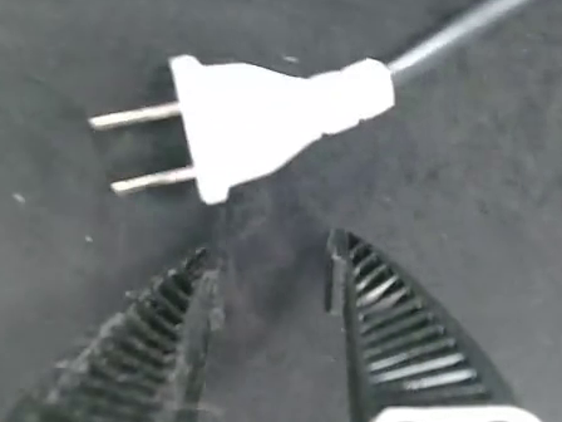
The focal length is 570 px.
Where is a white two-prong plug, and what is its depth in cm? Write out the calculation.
Pixel: (251, 117)
Edges: (214, 65), (273, 170)
Size in pixels = √((273 - 214)² + (170 - 65)²) = 120 px
Actual size ≈ 2.3 cm
Distance from the camera = focal length × actual size / size in pixels = 570 × 2.3 / 120 = 10.9 cm
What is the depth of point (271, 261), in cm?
12.5
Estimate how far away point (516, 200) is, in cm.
13.9
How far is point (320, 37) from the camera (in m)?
0.10
